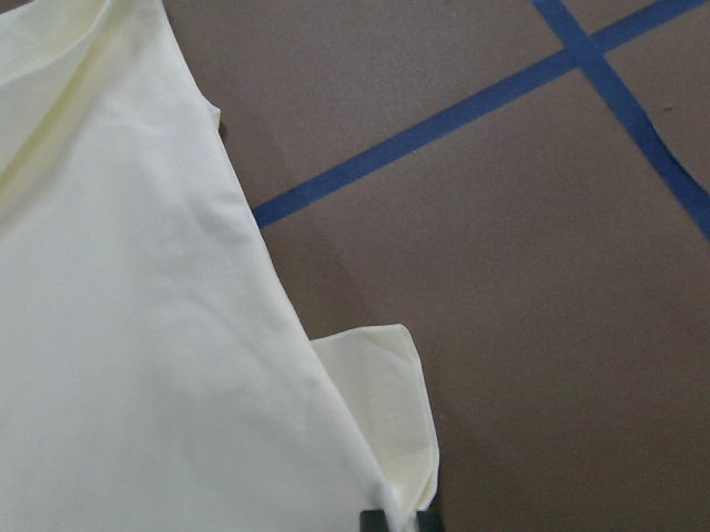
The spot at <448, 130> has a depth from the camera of 207 mm.
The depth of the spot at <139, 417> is 188 mm.
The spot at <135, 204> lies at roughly 213 mm from the camera.
